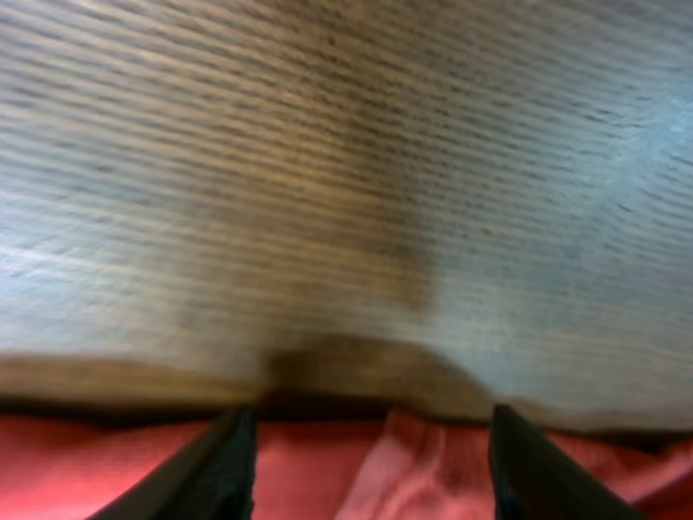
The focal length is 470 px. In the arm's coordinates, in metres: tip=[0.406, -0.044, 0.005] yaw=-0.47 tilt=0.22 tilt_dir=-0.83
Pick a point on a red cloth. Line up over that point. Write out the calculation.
Red cloth: pixel (10, 468)
Spot straight below the gripper: (357, 370)
Offset right in the picture ~ -0.066 m
Offset up in the picture ~ 0.002 m
Picture right, in the arm's axes = (cos(yaw), sin(yaw)) = (cos(-0.47), sin(-0.47)) = (0.892, -0.453)
Picture up, in the arm's axes = (-sin(yaw), cos(yaw)) = (0.453, 0.892)
Move = offset right * picture right + offset up * picture up = -0.066 * (0.892, -0.453) + 0.002 * (0.453, 0.892) = (-0.058, 0.032) m
New position = tip + move = (0.406, -0.044) + (-0.058, 0.032) = (0.348, -0.012) m
Distance to move = sqrt((-0.058)**2 + 0.032**2) = 0.066 m
Lined up before moving (within 0.02 m)? 0.066 >= 0.02, so no
